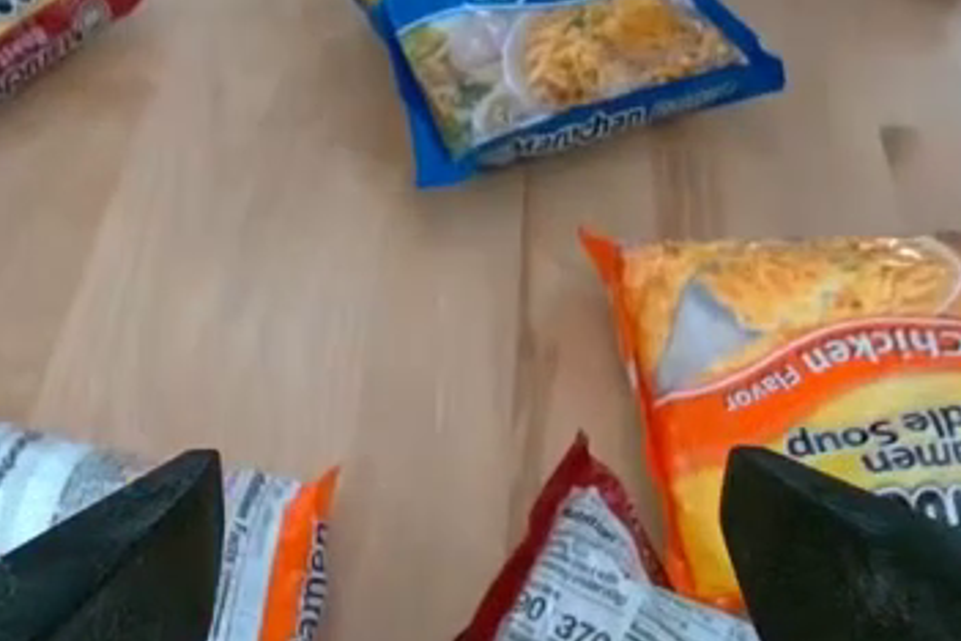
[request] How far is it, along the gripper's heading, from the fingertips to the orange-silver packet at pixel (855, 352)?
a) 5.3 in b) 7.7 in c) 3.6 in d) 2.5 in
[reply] a
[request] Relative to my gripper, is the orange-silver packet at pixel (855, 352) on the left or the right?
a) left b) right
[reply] b
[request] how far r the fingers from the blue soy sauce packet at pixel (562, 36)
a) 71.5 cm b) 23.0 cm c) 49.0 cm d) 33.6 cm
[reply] b
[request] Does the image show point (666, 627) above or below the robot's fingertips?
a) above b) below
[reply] b
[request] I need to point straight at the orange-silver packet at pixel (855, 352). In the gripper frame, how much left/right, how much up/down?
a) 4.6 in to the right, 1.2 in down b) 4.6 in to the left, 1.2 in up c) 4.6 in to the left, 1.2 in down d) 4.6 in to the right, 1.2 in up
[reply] a
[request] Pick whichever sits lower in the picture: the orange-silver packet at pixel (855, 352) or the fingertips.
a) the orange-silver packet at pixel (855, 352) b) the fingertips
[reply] b
